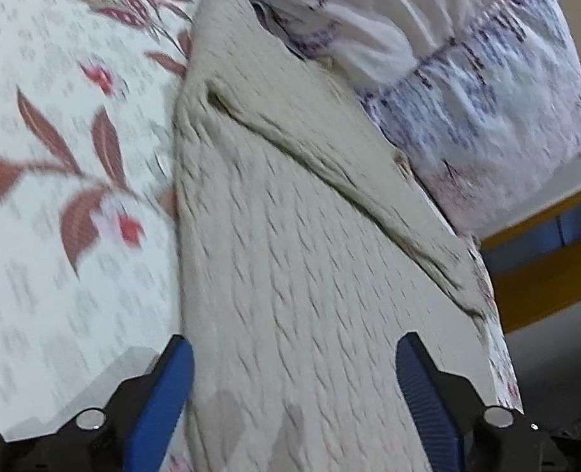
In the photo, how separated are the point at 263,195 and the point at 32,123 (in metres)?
0.118

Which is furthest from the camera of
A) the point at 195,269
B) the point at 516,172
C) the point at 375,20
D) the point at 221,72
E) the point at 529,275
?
the point at 529,275

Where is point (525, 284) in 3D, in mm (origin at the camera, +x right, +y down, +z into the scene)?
(1162, 232, 1689)

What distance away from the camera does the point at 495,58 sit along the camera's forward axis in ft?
1.530

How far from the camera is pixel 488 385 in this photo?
424mm

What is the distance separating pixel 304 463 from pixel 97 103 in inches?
6.65

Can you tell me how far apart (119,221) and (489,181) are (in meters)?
0.627

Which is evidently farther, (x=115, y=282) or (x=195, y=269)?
(x=195, y=269)

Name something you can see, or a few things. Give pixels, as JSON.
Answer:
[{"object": "beige cable-knit sweater", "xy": [300, 276]}]

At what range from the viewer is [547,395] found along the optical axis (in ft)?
9.237

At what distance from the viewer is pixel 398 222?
1.240ft

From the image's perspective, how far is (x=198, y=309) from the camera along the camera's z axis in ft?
0.436

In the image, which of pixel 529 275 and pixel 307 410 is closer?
pixel 307 410

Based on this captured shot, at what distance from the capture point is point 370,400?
0.633ft

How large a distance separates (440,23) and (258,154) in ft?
1.162

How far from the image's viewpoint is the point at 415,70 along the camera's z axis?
48.1 centimetres

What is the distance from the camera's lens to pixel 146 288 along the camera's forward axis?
127 millimetres

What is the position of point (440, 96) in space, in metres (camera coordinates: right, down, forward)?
(0.209, -0.196, 0.499)
